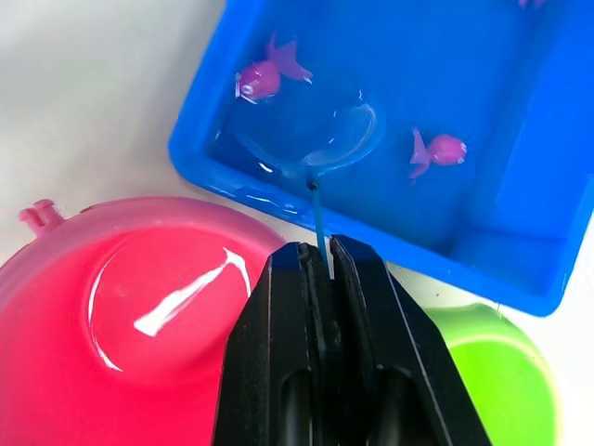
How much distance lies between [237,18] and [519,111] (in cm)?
19.1

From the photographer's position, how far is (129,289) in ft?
0.585

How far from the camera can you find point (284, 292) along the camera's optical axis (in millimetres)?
67

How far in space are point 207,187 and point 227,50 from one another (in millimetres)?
54

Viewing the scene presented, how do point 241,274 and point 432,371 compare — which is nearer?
point 432,371

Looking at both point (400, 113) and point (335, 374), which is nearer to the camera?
point (335, 374)

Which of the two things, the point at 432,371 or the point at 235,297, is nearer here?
the point at 432,371

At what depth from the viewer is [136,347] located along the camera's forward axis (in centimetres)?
18.3

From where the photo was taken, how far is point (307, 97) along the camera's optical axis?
0.194 meters

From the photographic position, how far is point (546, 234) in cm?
19.0

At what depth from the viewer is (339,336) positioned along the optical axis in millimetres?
63

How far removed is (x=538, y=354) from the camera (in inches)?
6.99

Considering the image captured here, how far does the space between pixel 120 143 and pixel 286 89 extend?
0.089 m

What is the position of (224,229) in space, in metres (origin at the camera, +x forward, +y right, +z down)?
(0.150, -0.030, 0.004)

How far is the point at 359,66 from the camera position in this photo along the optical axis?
0.205 m

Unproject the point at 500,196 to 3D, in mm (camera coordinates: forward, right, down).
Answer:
(222, 126, -14)

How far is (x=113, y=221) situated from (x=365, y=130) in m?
0.137
